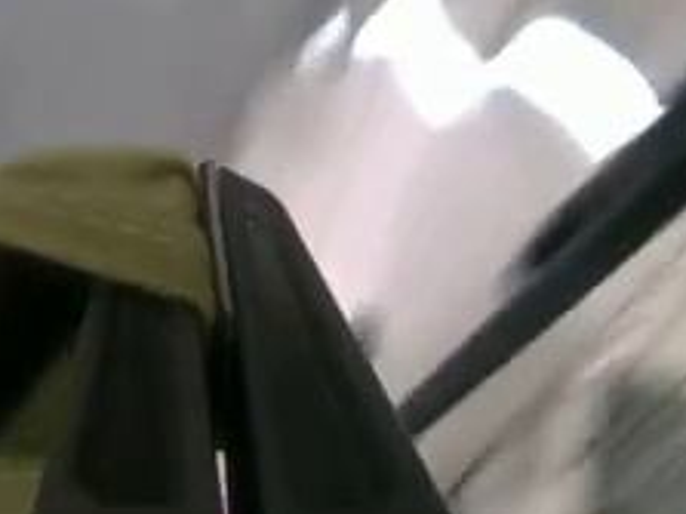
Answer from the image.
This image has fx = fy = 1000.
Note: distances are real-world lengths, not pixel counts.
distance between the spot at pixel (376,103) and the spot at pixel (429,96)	7 cm.
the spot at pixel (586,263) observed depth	51 cm.
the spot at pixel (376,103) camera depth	122 cm.
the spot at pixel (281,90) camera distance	118 cm.
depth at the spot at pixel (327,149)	116 cm.
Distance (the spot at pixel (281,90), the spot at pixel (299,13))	13 cm.
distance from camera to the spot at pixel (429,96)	125 cm.
